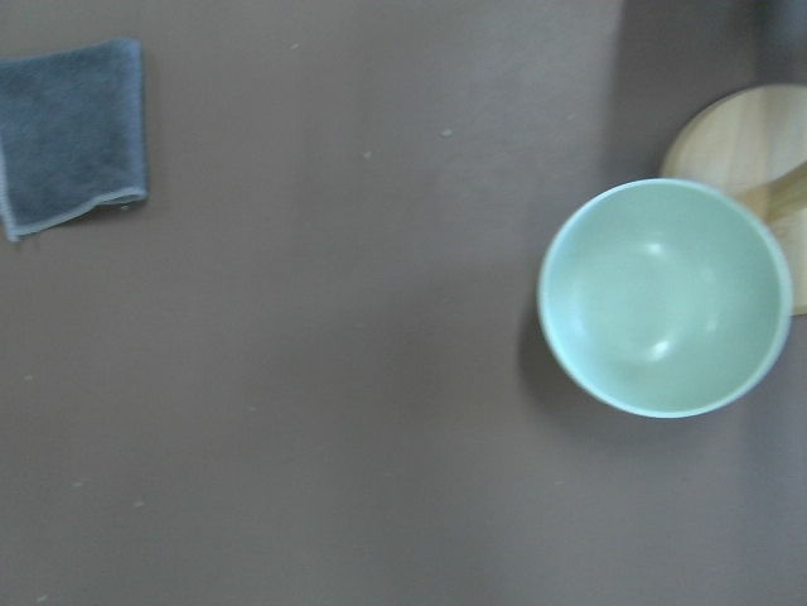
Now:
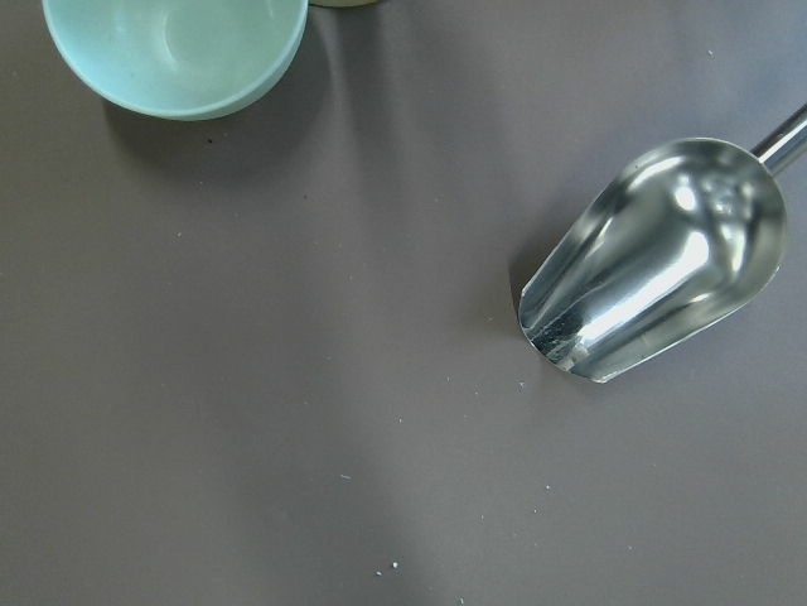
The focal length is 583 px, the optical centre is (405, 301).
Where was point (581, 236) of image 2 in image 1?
out of view
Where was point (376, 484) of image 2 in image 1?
out of view
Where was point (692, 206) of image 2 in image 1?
out of view
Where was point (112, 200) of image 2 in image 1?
[507, 434]
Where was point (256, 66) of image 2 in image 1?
[682, 358]
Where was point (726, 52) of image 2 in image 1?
out of view
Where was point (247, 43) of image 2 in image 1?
[673, 333]
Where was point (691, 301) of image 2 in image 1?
out of view
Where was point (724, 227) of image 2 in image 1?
out of view
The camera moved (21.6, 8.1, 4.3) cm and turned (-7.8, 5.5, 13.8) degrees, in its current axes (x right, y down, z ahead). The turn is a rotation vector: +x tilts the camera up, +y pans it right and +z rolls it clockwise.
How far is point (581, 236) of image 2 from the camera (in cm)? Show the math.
In image 1: out of view, so can't triangulate
Depth by eye ≈ 31.4 cm
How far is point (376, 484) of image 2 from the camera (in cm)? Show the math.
In image 1: out of view, so can't triangulate
Depth by eye ≈ 34.7 cm
